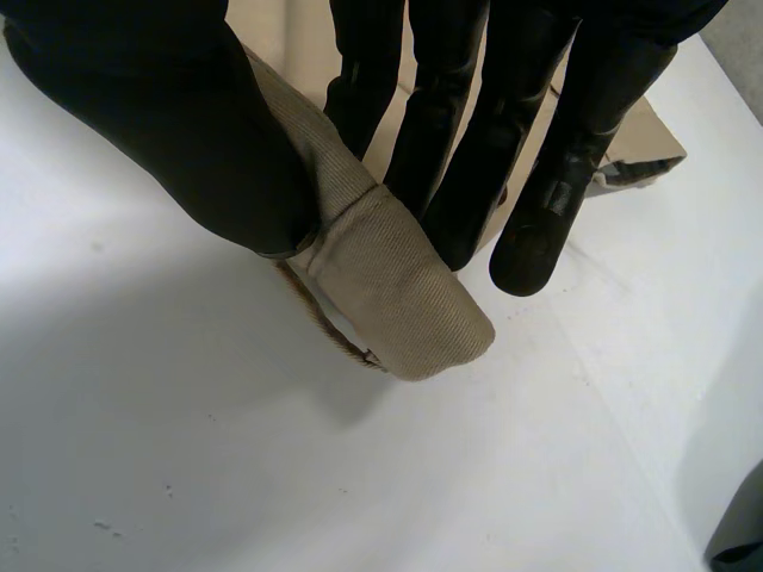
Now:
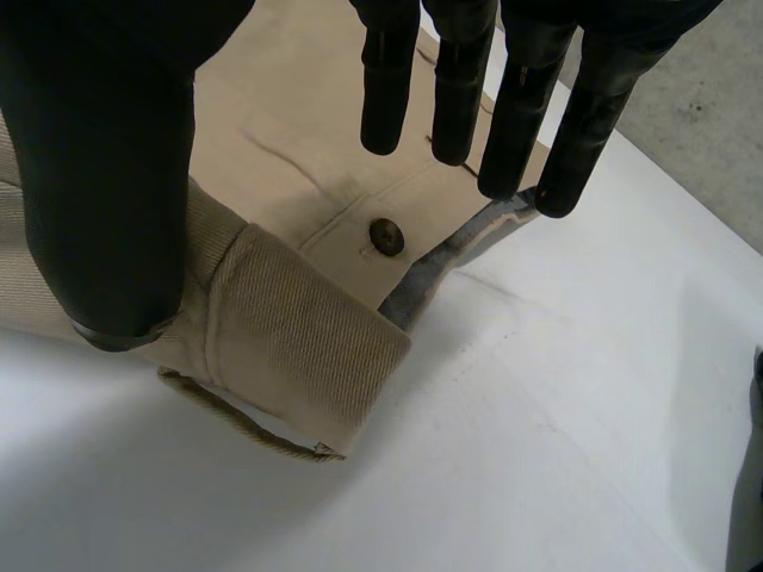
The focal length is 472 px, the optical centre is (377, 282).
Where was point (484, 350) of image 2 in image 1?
[542, 298]
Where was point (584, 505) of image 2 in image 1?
[596, 453]
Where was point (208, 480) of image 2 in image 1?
[289, 348]
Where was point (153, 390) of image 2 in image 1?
[256, 266]
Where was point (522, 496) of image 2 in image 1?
[543, 430]
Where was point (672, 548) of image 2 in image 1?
[666, 509]
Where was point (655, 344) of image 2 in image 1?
[711, 332]
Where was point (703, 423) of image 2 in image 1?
[736, 416]
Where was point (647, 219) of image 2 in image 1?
[749, 206]
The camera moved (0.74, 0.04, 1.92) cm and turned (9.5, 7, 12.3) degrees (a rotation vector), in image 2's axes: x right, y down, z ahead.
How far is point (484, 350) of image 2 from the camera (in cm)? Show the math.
Same point in image 1: (542, 298)
Lens distortion: small
Without the rotation = (542, 298) rotated by (-9.5, -7, -12.3) degrees = (490, 346)
Shift in x = 490 − 484 = 6 px, too small to triangulate
Depth by eye ≈ 22.6 cm
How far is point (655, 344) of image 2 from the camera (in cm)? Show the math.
Same point in image 1: (711, 332)
Lens distortion: small
Without the rotation = (711, 332) rotated by (-9.5, -7, -12.3) degrees = (647, 342)
Shift in x = 647 − 655 = -8 px, too small to triangulate
Depth by eye ≈ 30.5 cm
